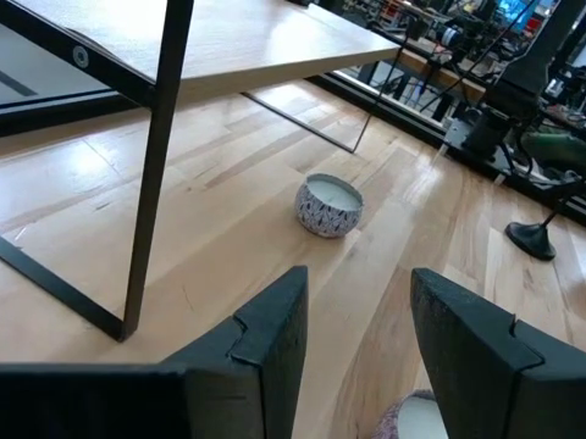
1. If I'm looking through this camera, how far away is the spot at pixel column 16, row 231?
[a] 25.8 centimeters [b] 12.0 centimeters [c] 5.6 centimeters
[a] 25.8 centimeters
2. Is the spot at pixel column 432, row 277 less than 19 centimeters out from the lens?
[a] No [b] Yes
[b] Yes
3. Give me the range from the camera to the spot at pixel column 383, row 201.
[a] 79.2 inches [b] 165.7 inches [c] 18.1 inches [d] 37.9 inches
[c] 18.1 inches
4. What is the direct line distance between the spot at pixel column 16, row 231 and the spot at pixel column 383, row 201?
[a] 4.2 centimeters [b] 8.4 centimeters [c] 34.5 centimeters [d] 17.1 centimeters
[c] 34.5 centimeters
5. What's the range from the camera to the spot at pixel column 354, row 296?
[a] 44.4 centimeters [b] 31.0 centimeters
[b] 31.0 centimeters
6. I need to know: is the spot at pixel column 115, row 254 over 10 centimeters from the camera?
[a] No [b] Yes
[b] Yes
